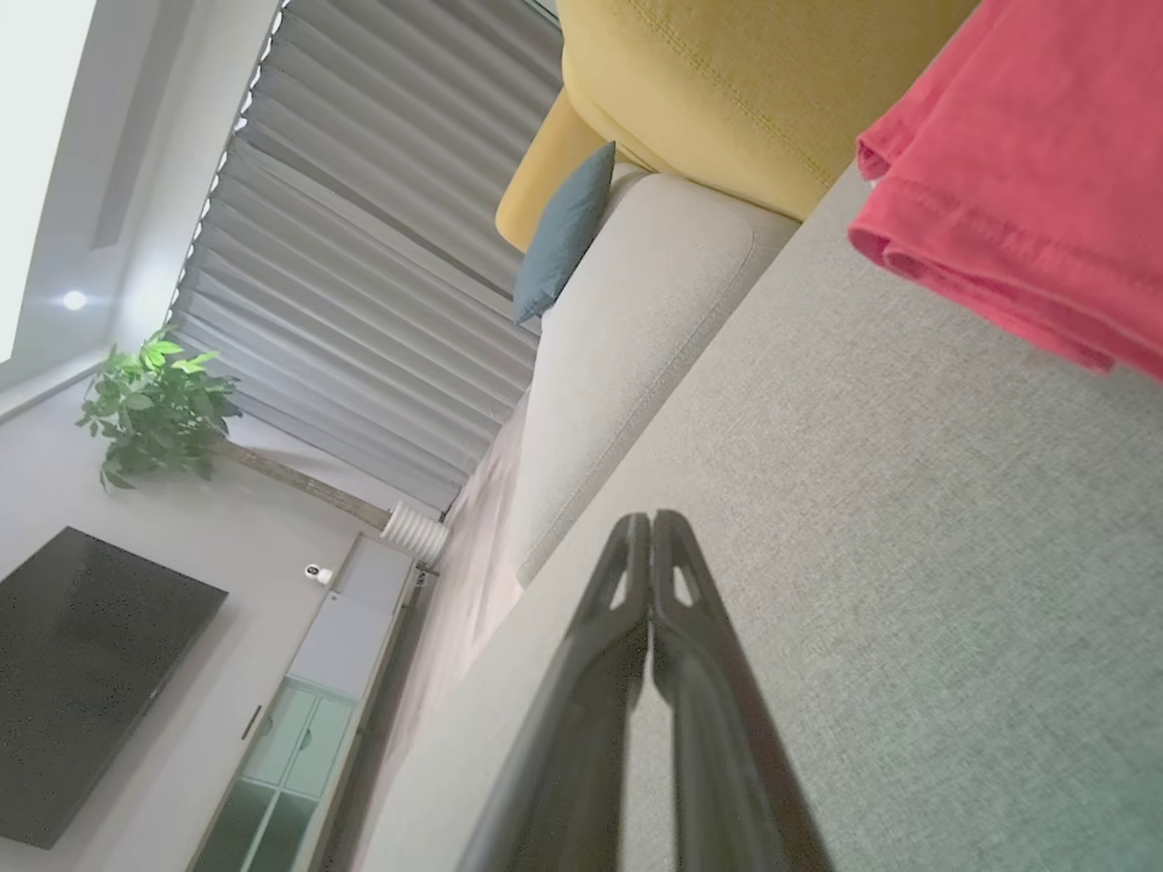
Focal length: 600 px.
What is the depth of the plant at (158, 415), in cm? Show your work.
True size: about 71.3 cm
Edge pixels: (149, 338), (166, 473)
Apparent size = sqrt((166 - 149)^2 + (473 - 338)^2) = 136 px
Depth = focal length * true size / apparent size = 600 * 71.3 / 136 = 314.6 cm
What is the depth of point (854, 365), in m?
0.26
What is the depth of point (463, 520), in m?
3.54
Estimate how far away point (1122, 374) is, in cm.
16.2
